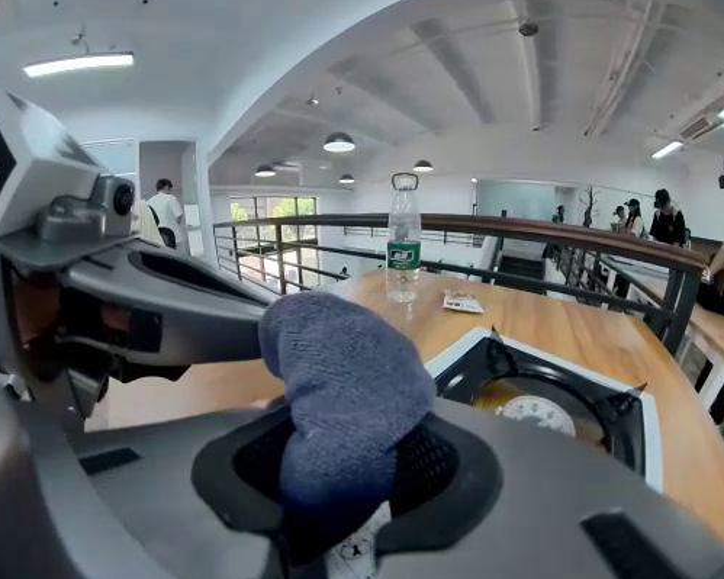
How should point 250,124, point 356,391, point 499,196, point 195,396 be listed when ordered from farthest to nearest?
point 499,196
point 250,124
point 195,396
point 356,391

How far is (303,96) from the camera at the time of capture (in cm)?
306.6

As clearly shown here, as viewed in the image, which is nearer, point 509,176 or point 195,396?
point 195,396

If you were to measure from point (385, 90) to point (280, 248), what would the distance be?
12.168 ft

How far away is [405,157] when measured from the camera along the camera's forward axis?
5510mm

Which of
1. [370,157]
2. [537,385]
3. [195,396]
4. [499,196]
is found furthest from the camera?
[370,157]

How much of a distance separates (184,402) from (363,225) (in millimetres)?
1108

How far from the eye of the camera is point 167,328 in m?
0.065

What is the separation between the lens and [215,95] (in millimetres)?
2132

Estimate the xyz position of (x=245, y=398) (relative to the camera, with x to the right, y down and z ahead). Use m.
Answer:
(-0.159, 0.153, 0.264)

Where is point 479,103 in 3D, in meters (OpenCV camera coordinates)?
(2.453, -3.761, 3.329)

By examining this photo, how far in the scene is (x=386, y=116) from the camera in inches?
159.64

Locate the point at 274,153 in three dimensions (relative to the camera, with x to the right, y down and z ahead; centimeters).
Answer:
(-229.0, -360.9, 492.5)

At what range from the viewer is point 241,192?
490.7 centimetres

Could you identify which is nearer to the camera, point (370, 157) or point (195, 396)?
point (195, 396)

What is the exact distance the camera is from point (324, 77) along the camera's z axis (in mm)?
2627

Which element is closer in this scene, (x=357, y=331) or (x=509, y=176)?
(x=357, y=331)

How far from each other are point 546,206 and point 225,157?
26.064ft

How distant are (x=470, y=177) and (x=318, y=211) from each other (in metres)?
4.539

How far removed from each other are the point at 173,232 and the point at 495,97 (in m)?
5.465

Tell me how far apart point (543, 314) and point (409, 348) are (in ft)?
2.029

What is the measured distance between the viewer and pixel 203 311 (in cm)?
7.5

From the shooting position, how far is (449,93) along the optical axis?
315.1cm
